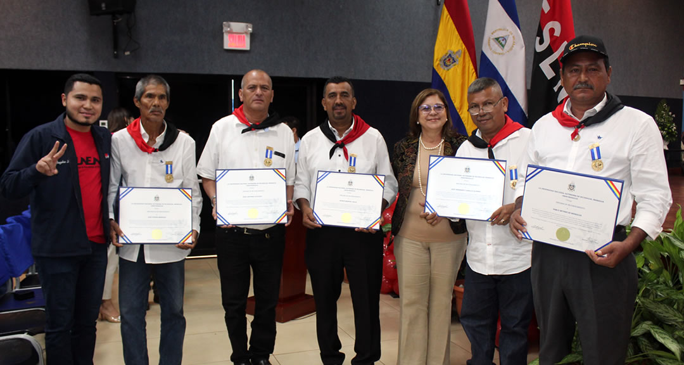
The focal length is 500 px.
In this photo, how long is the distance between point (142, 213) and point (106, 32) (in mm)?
3879

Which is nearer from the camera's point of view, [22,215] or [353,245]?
[353,245]

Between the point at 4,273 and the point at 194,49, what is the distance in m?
3.64

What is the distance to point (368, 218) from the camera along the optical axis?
273 centimetres

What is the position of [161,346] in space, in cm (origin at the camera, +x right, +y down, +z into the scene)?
(-98, 89, 270)

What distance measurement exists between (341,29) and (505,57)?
2726mm

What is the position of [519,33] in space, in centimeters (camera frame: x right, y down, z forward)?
(151, -127, 427)

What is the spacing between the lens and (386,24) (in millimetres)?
6555

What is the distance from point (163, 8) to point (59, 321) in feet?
14.2

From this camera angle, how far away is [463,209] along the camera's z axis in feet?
8.06

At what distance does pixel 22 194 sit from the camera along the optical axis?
2.31m

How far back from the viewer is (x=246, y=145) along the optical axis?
2877mm

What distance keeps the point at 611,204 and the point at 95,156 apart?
2307 mm

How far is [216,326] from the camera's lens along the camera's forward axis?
400 cm

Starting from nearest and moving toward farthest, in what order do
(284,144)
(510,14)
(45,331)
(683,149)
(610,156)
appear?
(610,156)
(45,331)
(284,144)
(510,14)
(683,149)

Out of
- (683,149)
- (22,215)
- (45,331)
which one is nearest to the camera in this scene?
(45,331)

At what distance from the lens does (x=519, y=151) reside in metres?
2.45

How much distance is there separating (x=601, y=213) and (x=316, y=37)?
5039mm

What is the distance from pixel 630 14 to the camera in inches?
312

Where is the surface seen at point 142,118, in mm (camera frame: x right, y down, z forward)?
(-1036, -334, 2602)

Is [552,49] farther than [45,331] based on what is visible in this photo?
Yes

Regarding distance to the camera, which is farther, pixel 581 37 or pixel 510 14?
pixel 510 14

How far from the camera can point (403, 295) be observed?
9.02ft
